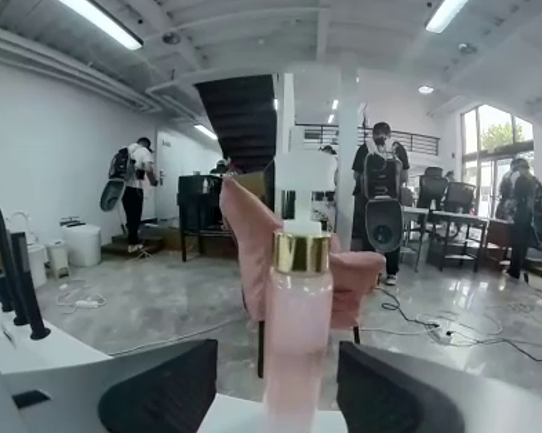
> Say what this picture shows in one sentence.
A gripper's dark jaws sit on either side of a pink pump bottle in a bright, white-walled room with people standing in the background.
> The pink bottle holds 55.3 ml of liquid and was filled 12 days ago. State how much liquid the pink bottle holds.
55.3 ml
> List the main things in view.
Bottle, gripper jaws, chair, people, staircase, desks, cables, windows, ceiling lights
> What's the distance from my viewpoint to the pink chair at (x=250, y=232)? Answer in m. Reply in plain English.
The distance from the camera to the pink chair at (x=250, y=232) comes out to 0.78 m.
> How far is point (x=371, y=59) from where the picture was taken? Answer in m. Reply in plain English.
The camera depth at point (x=371, y=59) is 2.35 m.
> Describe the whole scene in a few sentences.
A pink bottle with a gold collar and a pale pump top stands between two dark gripper jaws, with a pink chair just behind it. Beyond that is a bright room with a shiny grey floor, a dark staircase, desks and large windows. Several people are standing around the room, some with bulky gear on their backs or in front of them.
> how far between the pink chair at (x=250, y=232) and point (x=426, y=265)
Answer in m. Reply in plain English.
distance from the pink chair at (x=250, y=232) to point (x=426, y=265) is roughly 2.94 m
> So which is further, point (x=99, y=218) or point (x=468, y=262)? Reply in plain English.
Between point (x=99, y=218) and point (x=468, y=262), the greater distance from the camera belongs to point (x=99, y=218).
